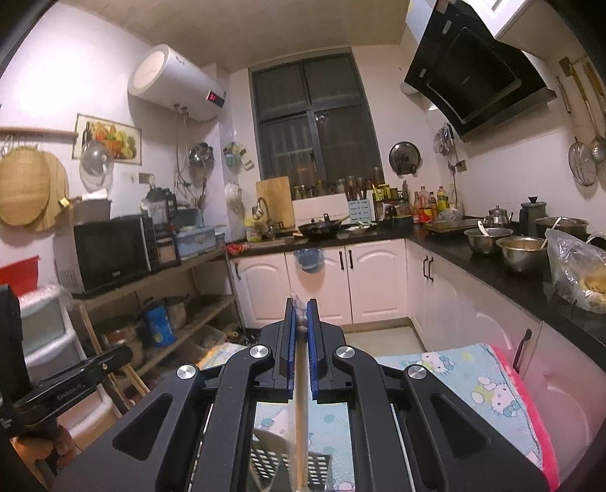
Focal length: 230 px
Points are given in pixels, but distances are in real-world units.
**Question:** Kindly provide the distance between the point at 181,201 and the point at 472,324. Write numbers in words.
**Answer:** Two hundred centimetres.

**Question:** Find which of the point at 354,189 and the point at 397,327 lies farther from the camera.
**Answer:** The point at 354,189.

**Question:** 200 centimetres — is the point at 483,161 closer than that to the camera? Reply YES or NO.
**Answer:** YES.

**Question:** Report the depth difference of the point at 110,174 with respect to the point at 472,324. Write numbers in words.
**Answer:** Thirty-seven centimetres.

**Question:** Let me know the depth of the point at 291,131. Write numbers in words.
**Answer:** Two hundred fifteen centimetres.

